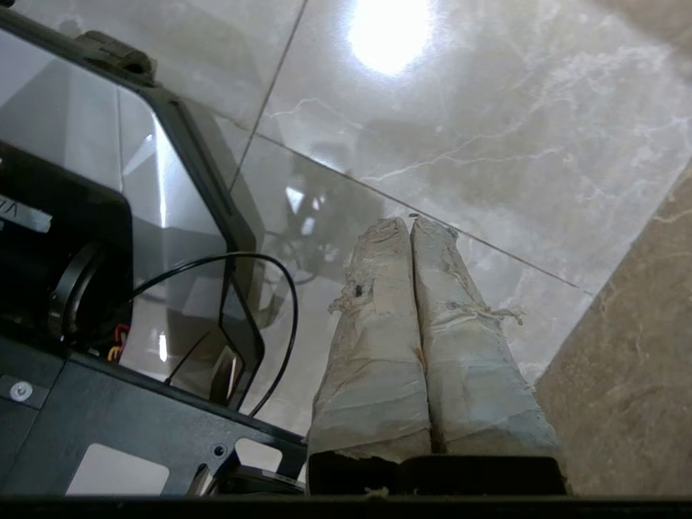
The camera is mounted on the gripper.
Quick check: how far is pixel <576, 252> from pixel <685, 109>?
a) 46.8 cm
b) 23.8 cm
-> b) 23.8 cm
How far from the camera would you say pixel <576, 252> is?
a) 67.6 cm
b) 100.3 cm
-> a) 67.6 cm
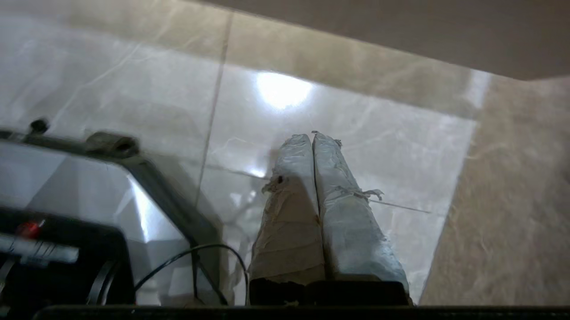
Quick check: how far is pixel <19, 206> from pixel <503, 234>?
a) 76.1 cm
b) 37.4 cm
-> a) 76.1 cm
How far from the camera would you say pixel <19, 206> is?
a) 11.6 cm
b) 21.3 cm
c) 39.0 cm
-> c) 39.0 cm
